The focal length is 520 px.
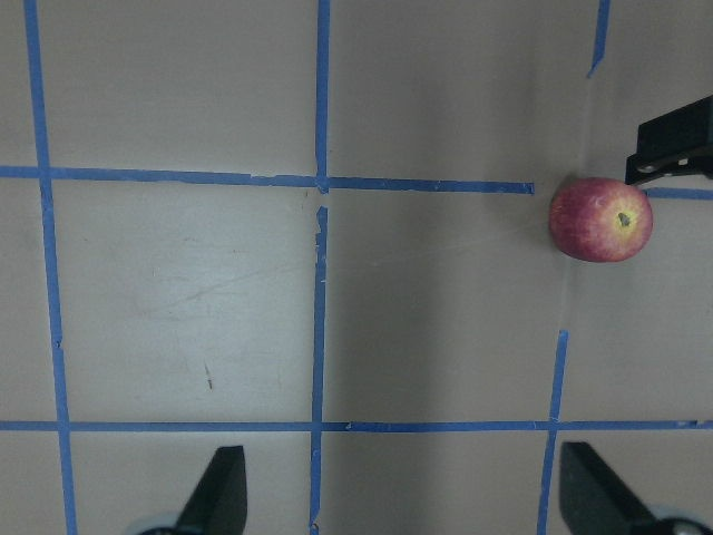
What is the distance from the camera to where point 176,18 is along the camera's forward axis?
0.414 m

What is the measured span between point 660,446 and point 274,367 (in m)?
0.420

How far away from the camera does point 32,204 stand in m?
0.443

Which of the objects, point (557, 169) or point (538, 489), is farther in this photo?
point (538, 489)

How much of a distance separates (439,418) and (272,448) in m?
0.170

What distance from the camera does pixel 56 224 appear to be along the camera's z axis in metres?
0.448

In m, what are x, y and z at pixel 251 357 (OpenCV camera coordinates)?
(-0.108, 0.084, 0.492)

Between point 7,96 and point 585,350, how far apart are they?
1.851 feet

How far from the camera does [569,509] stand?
0.131m

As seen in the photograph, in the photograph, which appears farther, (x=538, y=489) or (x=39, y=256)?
(x=538, y=489)

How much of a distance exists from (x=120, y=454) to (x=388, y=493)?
270 mm

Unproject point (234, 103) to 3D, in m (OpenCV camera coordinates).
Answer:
(-0.110, -0.138, 0.435)

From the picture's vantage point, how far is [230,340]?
0.486 meters

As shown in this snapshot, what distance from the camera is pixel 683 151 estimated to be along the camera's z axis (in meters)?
0.307

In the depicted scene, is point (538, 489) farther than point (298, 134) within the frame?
Yes

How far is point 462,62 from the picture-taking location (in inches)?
17.33

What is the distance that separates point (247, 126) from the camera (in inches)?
17.34

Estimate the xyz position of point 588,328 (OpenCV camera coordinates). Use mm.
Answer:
(220, 59, 512)

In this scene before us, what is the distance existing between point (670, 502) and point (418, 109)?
515 millimetres

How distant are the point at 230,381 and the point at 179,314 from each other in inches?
3.13

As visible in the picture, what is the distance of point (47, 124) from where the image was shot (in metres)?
0.428
